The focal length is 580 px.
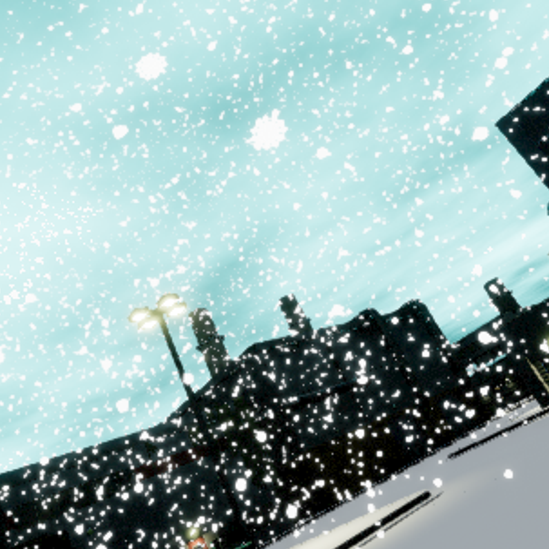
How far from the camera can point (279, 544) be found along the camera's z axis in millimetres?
40677

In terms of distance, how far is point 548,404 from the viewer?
3560cm

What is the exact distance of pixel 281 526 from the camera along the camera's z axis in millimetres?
50113

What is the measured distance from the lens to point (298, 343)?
63432mm

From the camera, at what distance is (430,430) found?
68.4 m

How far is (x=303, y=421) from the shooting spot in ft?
190

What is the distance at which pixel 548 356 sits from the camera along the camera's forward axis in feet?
117

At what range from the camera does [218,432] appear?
51.2m

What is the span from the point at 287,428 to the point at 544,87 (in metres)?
37.1

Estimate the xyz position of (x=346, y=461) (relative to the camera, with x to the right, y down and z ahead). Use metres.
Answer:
(6.66, 17.37, 58.60)

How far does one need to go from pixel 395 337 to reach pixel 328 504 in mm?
25844

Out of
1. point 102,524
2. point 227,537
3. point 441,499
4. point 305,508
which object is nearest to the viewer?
point 441,499

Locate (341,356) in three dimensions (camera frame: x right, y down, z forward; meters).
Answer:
(7.17, 8.59, 66.46)

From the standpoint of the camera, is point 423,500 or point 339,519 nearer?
point 423,500

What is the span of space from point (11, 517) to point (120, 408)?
3869cm

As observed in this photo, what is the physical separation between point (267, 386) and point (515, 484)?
45070 mm

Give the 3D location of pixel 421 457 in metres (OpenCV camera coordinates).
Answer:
(15.00, 18.55, 64.42)

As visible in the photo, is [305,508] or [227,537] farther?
[305,508]

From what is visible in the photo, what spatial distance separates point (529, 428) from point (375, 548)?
17.3 metres

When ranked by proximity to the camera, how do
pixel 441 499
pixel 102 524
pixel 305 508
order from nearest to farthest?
pixel 441 499 < pixel 102 524 < pixel 305 508

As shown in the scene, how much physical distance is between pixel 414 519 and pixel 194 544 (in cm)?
3212

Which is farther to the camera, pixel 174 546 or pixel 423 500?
pixel 174 546

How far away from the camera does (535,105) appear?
3407 cm
